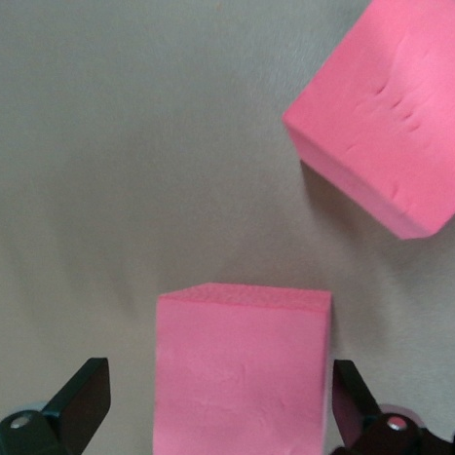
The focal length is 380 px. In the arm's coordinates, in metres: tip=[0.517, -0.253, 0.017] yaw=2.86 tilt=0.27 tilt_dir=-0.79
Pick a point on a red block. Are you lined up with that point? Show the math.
Red block: at (242, 386)
Spot straight below the gripper: (221, 380)
Gap right in the picture: about 0.019 m
Gap up in the picture: about 0.011 m
Picture right, in the arm's axes = (cos(yaw), sin(yaw)) = (cos(2.86), sin(2.86)) = (-0.961, 0.278)
Picture up, in the arm's axes = (-sin(yaw), cos(yaw)) = (-0.278, -0.961)
Move = gap right * picture right + gap up * picture up = 0.019 * (-0.961, 0.278) + 0.011 * (-0.278, -0.961) = (-0.021, -0.005) m
New position = tip + move = (0.517, -0.253) + (-0.021, -0.005) = (0.496, -0.258) m
Distance to move = sqrt((-0.021)^2 + (-0.005)^2) = 0.022 m
Lined up (within 0.02 m)? 0.022 >= 0.02, so no
